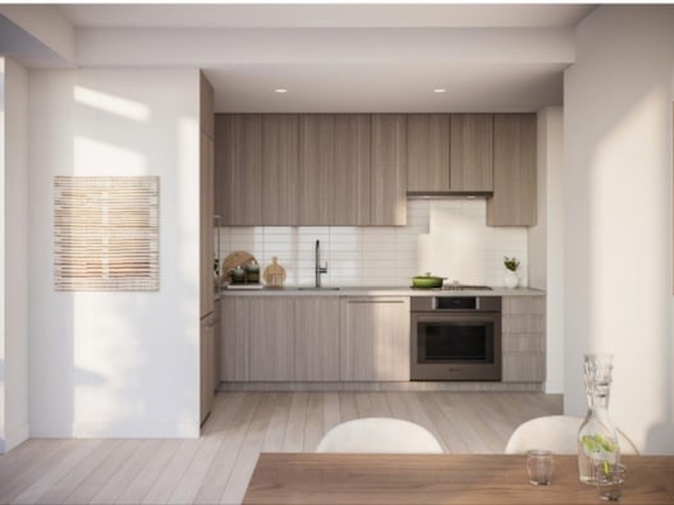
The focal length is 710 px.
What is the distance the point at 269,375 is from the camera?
20.8ft

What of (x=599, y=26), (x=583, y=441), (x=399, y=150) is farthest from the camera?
(x=399, y=150)

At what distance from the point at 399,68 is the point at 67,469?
3.38 m

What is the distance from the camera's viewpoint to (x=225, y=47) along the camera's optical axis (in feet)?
15.6

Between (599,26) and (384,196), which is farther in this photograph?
(384,196)

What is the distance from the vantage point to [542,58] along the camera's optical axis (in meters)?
4.80

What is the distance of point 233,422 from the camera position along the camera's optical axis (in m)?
5.31

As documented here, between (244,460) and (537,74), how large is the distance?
3379 mm

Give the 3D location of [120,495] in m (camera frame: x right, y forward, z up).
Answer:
(-1.15, 3.72, -1.29)

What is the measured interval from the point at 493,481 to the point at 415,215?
17.5 ft

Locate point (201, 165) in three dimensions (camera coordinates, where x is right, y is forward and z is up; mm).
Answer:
(-958, 4963, 615)

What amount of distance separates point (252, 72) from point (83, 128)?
124cm

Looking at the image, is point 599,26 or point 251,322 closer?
point 599,26

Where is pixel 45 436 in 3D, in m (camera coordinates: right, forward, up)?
(-2.02, 4.84, -1.28)

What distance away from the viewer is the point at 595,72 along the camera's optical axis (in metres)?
4.37

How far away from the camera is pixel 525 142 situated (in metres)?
6.67

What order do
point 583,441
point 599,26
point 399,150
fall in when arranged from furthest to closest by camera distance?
point 399,150
point 599,26
point 583,441

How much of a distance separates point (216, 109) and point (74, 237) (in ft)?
6.93

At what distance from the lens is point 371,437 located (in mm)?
2289

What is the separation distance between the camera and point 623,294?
388cm

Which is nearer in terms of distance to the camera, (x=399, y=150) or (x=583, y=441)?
(x=583, y=441)

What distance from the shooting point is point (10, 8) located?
12.2 feet

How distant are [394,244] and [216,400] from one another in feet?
7.60
